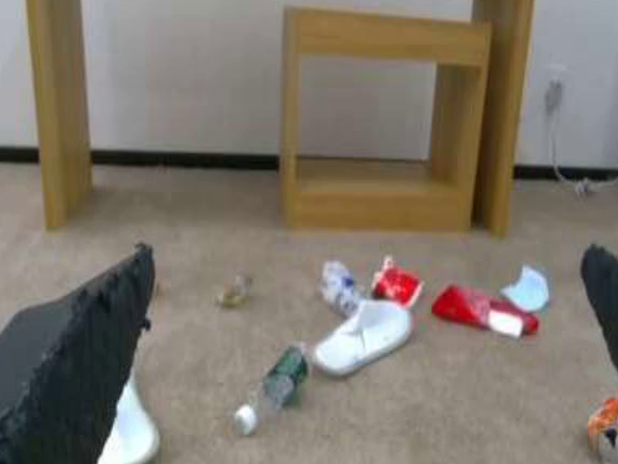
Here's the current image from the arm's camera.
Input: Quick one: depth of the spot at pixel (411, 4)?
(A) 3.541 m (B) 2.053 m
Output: B
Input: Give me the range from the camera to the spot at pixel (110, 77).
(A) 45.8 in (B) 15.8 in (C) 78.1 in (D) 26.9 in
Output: C
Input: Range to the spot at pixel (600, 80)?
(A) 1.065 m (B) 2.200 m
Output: B
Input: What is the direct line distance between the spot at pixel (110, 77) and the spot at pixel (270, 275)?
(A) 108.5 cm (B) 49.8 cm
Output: A
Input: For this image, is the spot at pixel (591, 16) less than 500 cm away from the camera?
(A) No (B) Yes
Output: B
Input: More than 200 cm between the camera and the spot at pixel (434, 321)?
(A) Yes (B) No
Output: B
